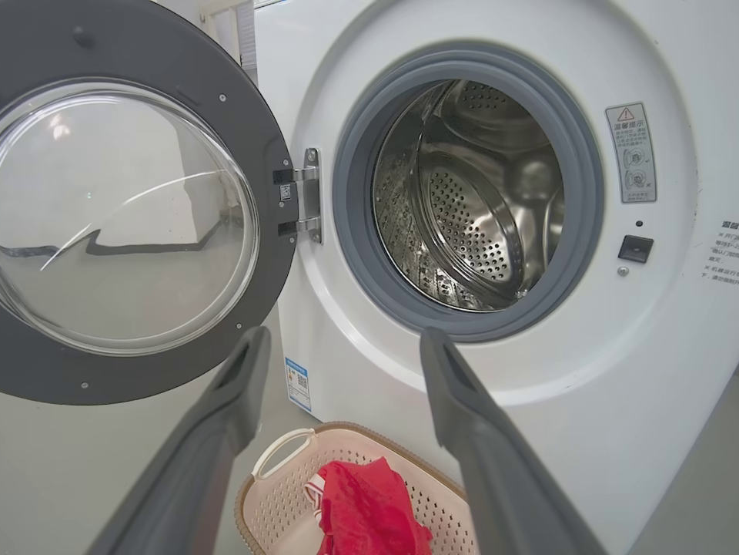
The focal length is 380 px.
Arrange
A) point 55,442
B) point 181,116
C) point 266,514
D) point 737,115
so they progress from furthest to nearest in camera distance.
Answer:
point 55,442 > point 266,514 > point 181,116 > point 737,115

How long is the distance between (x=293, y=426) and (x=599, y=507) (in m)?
0.530

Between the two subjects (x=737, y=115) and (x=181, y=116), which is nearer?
(x=737, y=115)

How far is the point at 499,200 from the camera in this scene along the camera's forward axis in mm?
782

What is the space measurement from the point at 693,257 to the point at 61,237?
22.13 inches

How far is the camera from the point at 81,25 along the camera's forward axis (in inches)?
13.42

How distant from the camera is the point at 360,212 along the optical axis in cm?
57.9

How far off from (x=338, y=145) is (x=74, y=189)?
31.7cm

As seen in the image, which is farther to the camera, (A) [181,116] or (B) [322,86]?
(B) [322,86]

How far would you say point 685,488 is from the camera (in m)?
0.645

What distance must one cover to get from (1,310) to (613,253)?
1.974 feet

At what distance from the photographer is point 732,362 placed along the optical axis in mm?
317

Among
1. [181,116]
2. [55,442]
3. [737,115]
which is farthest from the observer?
[55,442]

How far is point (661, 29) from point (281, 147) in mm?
392

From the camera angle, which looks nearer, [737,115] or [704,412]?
[737,115]

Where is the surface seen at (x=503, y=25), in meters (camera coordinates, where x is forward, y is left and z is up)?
(0.368, -0.120, 0.227)

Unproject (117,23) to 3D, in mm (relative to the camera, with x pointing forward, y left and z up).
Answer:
(359, 246, 249)

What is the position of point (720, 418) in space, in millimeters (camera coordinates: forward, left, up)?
(799, -721, -291)

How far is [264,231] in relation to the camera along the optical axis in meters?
0.518

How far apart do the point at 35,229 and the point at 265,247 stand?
259mm

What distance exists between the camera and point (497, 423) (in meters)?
0.074

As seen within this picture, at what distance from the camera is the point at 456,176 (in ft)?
2.701

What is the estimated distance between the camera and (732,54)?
27.4 cm
